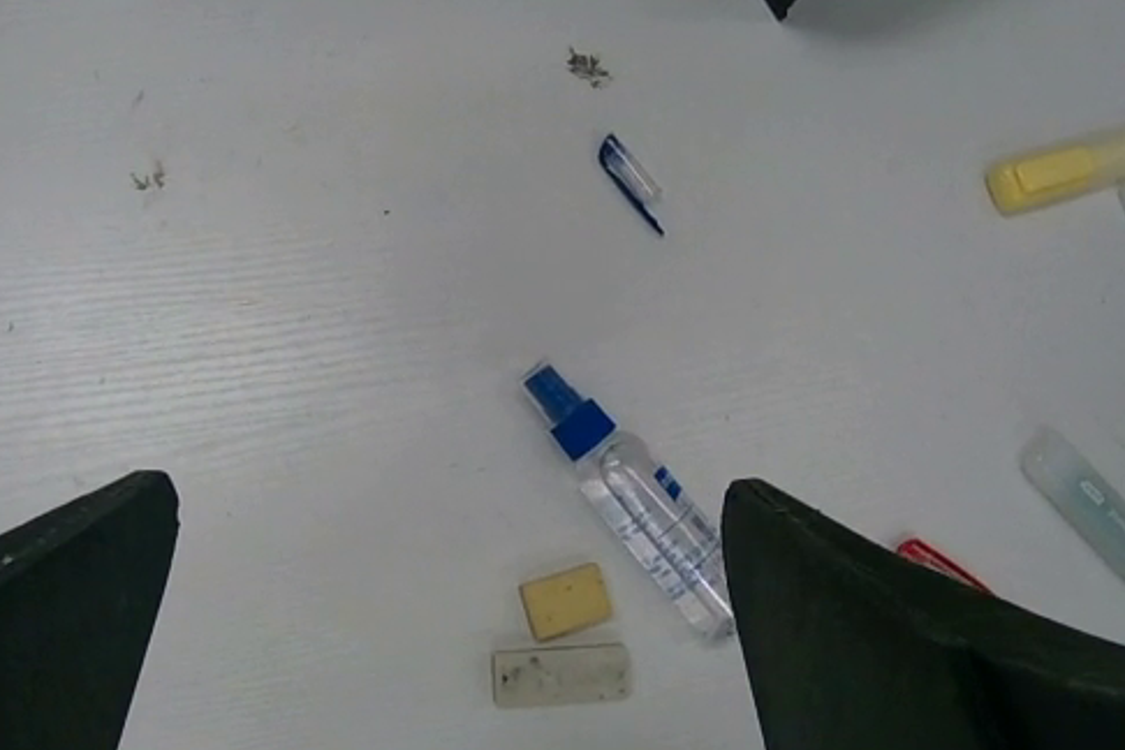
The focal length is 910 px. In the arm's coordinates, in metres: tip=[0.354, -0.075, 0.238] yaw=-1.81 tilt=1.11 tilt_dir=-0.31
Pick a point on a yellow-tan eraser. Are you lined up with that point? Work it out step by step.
Yellow-tan eraser: at (565, 603)
Spot straight below the gripper: (381, 555)
Error right in the picture ~ 0.072 m
Error up in the picture ~ -0.017 m
Picture right, in the arm's axes = (cos(yaw), sin(yaw)) = (cos(-1.81), sin(-1.81)) = (-0.237, -0.972)
Picture up, in the arm's axes = (-sin(yaw), cos(yaw)) = (0.972, -0.237)
Move = error right * picture right + error up * picture up = 0.072 * (-0.237, -0.972) + (-0.017) * (0.972, -0.237) = (-0.034, -0.066) m
New position = tip + move = (0.354, -0.075) + (-0.034, -0.066) = (0.320, -0.141) m
Length of the move = sqrt((-0.034)**2 + (-0.066)**2) = 0.074 m
Lined up (within 0.02 m)? 0.074 >= 0.02, so no
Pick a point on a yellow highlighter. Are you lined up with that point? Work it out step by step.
Yellow highlighter: at (1028, 181)
Spot straight below the gripper: (381, 555)
Error right in the picture ~ 0.289 m
Error up in the picture ~ 0.172 m
Picture right, in the arm's axes = (cos(yaw), sin(yaw)) = (cos(-1.81), sin(-1.81)) = (-0.237, -0.972)
Picture up, in the arm's axes = (-sin(yaw), cos(yaw)) = (0.972, -0.237)
Move = error right * picture right + error up * picture up = 0.289 * (-0.237, -0.972) + 0.172 * (0.972, -0.237) = (0.099, -0.322) m
New position = tip + move = (0.354, -0.075) + (0.099, -0.322) = (0.453, -0.397) m
Length of the move = sqrt(0.099**2 + (-0.322)**2) = 0.337 m
Lined up (within 0.02 m)? 0.337 >= 0.02, so no
